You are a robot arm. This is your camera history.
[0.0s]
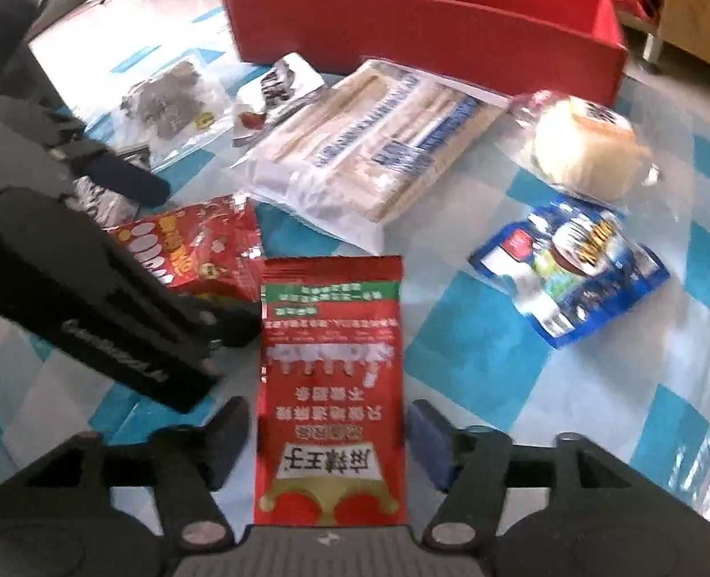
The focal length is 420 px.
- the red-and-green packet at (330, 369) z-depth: 14.8 cm
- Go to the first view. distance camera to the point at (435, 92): 23.2 cm
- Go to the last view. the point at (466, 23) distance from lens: 21.2 cm
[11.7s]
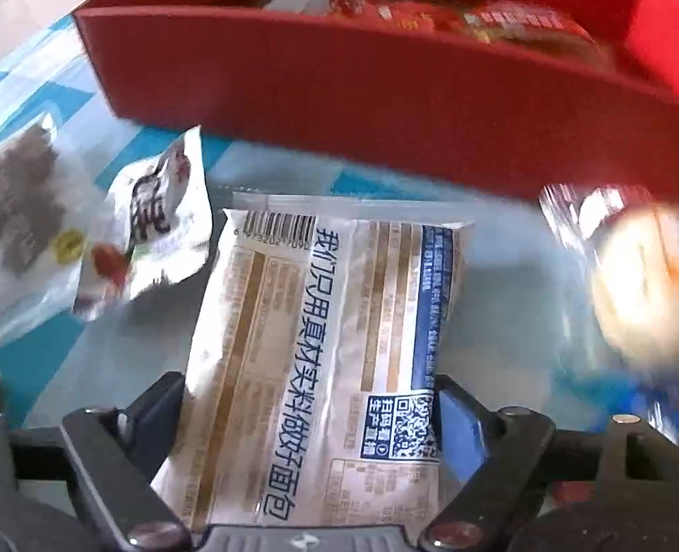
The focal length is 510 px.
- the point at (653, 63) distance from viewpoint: 22.7 cm
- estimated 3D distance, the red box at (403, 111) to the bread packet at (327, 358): 10.3 cm
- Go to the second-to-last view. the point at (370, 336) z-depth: 15.3 cm
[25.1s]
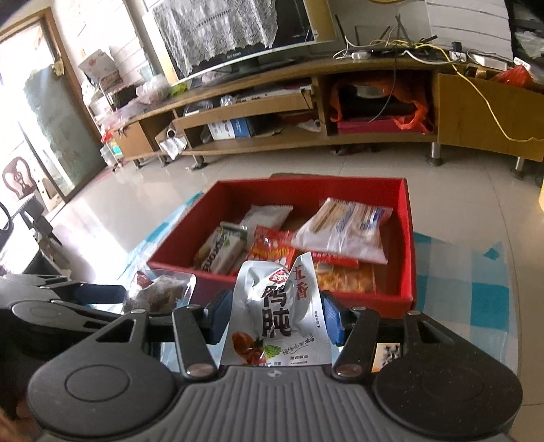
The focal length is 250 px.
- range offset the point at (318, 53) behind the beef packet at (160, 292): 73.8 cm
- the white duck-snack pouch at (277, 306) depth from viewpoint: 13.4 cm
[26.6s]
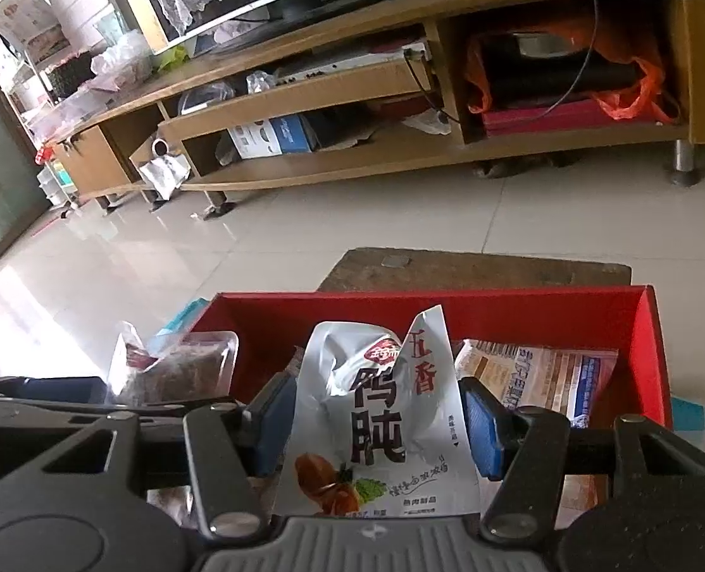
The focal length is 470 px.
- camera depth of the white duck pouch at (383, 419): 13.4 cm
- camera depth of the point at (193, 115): 97.7 cm
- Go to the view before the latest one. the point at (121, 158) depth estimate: 193.2 cm
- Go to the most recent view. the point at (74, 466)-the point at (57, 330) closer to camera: the point at (74, 466)
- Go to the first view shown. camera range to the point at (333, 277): 16.2 cm
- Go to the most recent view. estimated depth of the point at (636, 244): 64.3 cm
